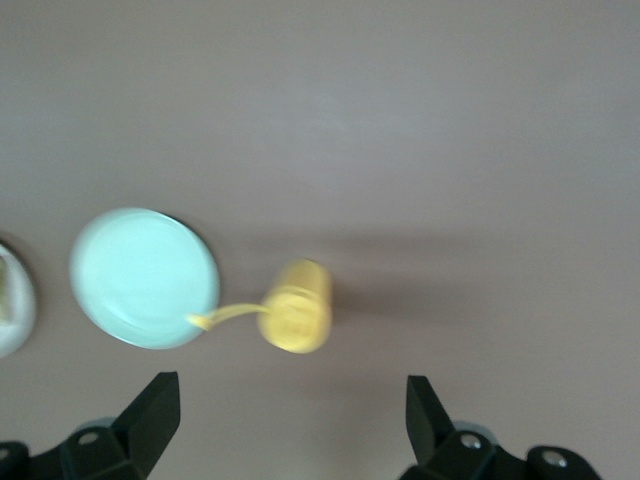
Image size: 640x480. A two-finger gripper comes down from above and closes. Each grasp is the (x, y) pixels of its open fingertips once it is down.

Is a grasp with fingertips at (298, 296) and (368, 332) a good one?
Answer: No

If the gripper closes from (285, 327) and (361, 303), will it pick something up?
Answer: No

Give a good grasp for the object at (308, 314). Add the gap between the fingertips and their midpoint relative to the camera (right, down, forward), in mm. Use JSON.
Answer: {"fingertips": [[251, 299], [332, 325]], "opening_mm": 90, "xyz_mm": [-32, 75, 411]}

